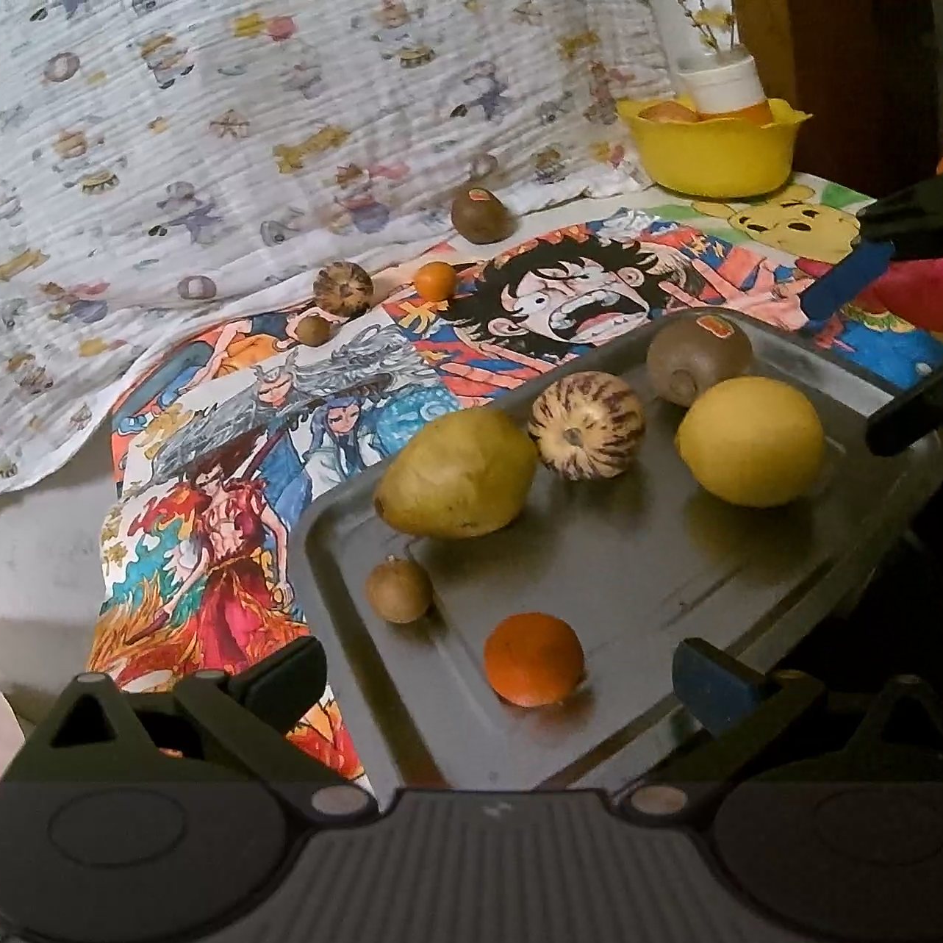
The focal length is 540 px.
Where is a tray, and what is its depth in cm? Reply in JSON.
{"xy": [639, 558], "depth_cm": 22.1}
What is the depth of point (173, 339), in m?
0.441
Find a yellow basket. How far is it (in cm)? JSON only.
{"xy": [725, 157], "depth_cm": 41.6}
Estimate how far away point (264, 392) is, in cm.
39.4
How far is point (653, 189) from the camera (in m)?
0.526
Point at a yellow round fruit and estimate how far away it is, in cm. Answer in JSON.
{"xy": [750, 439], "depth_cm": 19.3}
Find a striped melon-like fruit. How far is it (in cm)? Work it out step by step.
Position in the image: (586, 426)
Edge pixels: (528, 430), (643, 420)
Span in the image = √((643 - 528)² + (430 - 420)²) = 115 px
True span ≈ 5.2 cm
Depth = focal length × true span / span in the image = 540 × 5.2 / 115 = 24.4 cm
